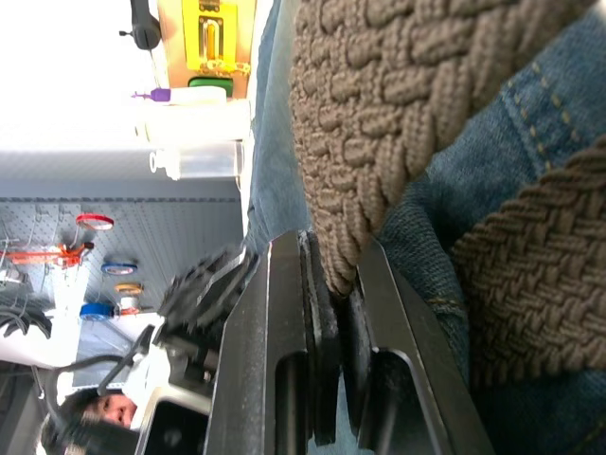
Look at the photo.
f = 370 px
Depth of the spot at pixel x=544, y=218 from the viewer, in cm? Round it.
7 centimeters.
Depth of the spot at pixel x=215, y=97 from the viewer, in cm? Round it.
59 centimeters.
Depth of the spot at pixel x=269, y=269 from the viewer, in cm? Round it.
7 centimeters.
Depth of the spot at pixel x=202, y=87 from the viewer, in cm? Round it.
59 centimeters.
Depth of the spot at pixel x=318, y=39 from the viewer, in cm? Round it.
7 centimeters.
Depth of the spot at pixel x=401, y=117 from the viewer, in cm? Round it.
6 centimeters.
